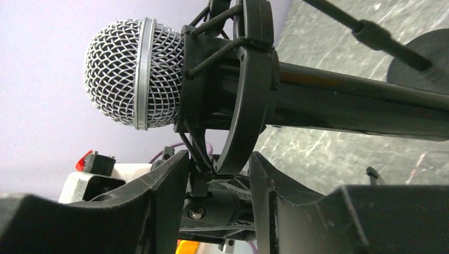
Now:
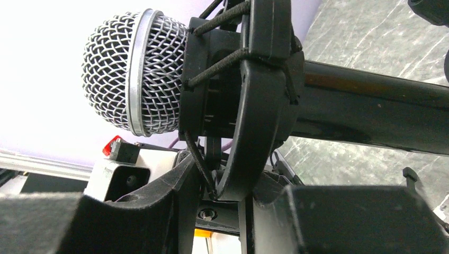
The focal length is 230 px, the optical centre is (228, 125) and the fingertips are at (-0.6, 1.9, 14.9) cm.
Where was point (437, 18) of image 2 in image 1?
[374, 44]
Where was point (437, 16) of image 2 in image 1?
[374, 43]
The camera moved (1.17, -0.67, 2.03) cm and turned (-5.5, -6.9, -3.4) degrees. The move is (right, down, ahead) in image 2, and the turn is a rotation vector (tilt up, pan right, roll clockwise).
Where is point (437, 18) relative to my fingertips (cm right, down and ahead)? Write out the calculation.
In image 1: (374, 44)
Lens distortion: small
Without the rotation = (374, 44) rotated by (5.5, 6.9, 3.4) degrees = (430, 20)
Shift in x = 430 − 437 = -7 px, too small to triangulate
Depth by eye ≈ 21.7 cm
Right of the camera ≈ 19.9 cm
Down from the camera ≈ -10.3 cm
Offset = (right, down, depth) − fingertips = (19.9, -10.3, 21.7) − (-0.6, 1.9, 14.9) = (20.5, -12.2, 6.8) cm
Between the fingers? no
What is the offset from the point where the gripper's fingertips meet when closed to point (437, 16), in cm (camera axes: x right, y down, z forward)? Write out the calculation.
In image 1: (374, 43)
Lens distortion: small
Without the rotation = (374, 43) rotated by (5.5, 6.9, 3.4) degrees = (430, 19)
Shift in x = 430 − 437 = -7 px, too small to triangulate
Depth by eye ≈ 21.5 cm
Right of the camera ≈ 19.7 cm
Down from the camera ≈ -10.4 cm
Offset = (right, down, depth) − fingertips = (19.7, -10.4, 21.5) − (-0.6, 1.9, 14.9) = (20.3, -12.3, 6.6) cm
Between the fingers? no
